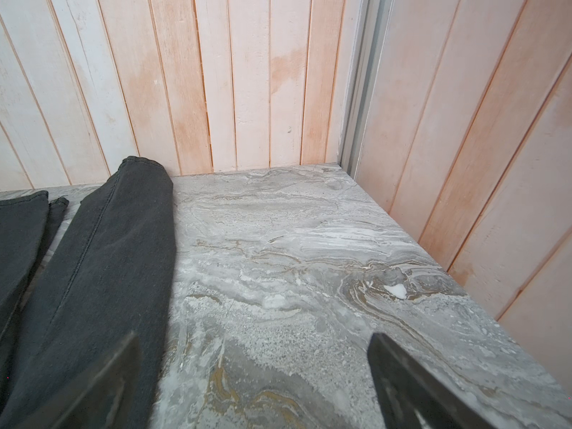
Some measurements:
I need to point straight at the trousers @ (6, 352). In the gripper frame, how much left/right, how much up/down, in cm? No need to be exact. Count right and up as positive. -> [-21, -10]
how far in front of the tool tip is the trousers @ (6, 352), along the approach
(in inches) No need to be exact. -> 3
